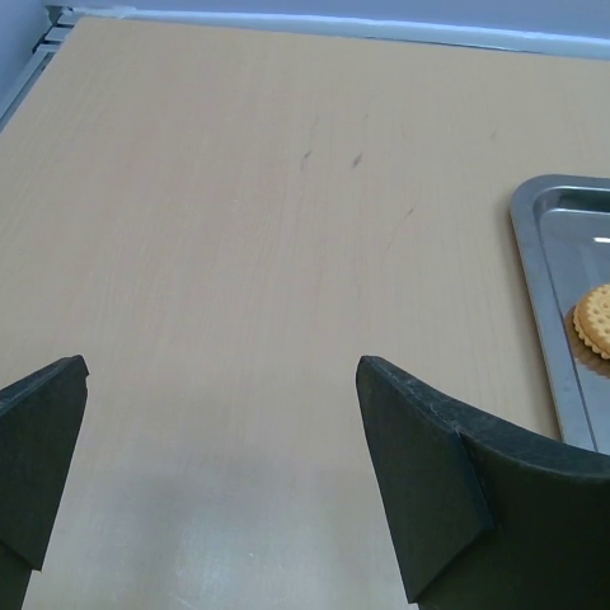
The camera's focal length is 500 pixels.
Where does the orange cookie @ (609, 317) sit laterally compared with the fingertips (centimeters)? From here, 19 cm right.
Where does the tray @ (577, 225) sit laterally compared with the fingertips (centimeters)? From here, 21 cm right.
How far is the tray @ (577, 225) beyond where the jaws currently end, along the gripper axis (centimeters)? 15 cm in the pointing direction.
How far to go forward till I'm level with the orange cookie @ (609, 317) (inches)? 3 in from the fingertips.
